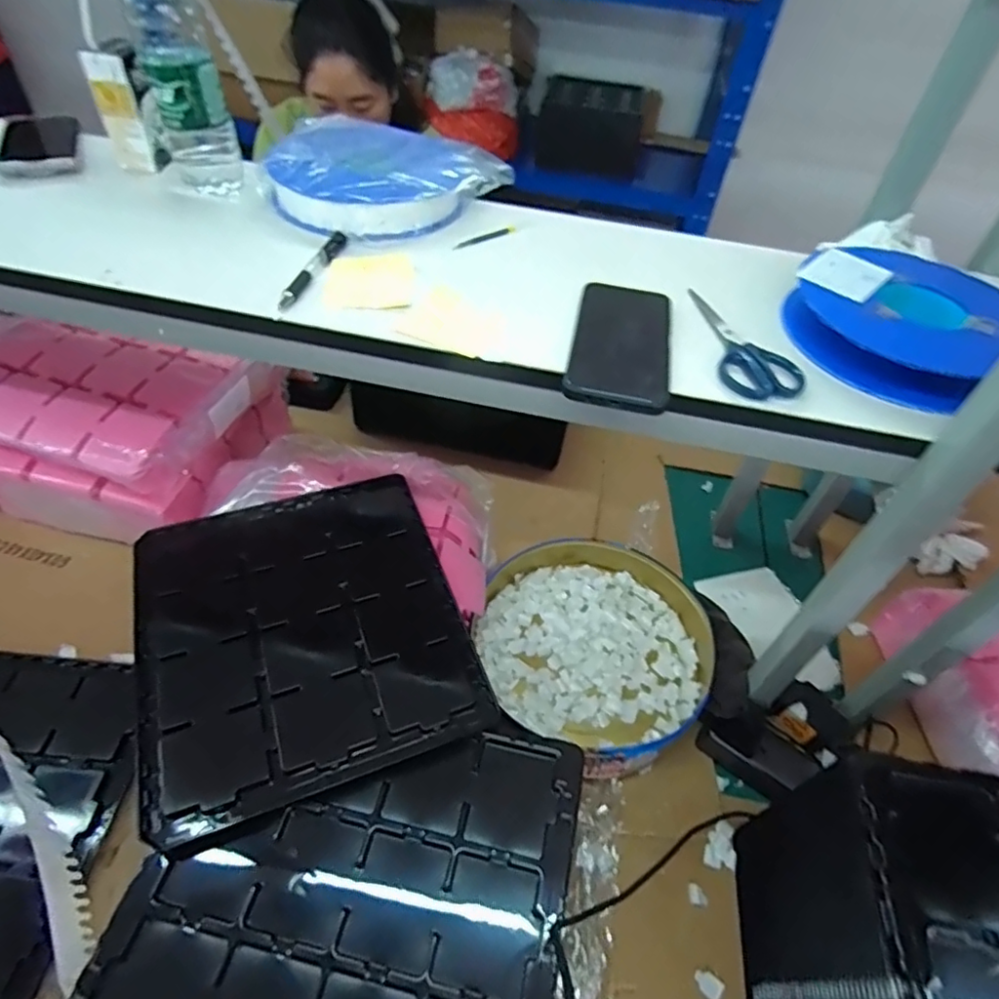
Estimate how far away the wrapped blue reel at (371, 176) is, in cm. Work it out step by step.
Edge pixels: (287, 135), (512, 183)
Actual size across the line of sight ≈ 25.0 cm
Apparent size = √((512 - 287)² + (183 - 135)²) = 230 px
Focal length ≈ 600 px
Depth = focal length × actual size / apparent size = 600 × 25.0 / 230 = 65.2 cm
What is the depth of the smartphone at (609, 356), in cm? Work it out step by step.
Edge pixels: (616, 286), (616, 408)
Actual size across the line of sight ≈ 10.2 cm
Apparent size = 408 - 286 = 122 px
Depth = focal length × actual size / apparent size = 600 × 10.2 / 122 = 50.2 cm
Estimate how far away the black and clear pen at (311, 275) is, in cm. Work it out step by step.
Edge pixels: (345, 234), (278, 311)
Actual size across the line of sight ≈ 9.3 cm
Apparent size = √((345 - 278)² + (311 - 234)²) = 102 px
Depth = focal length × actual size / apparent size = 600 × 9.3 / 102 = 54.7 cm
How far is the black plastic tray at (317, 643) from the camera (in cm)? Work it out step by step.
Edge pixels: (140, 831), (491, 691)
Actual size across the line of sight ≈ 43.5 cm
Apparent size = √((491 - 140)² + (831 - 691)²) = 378 px
Depth = focal length × actual size / apparent size = 600 × 43.5 / 378 = 69.0 cm
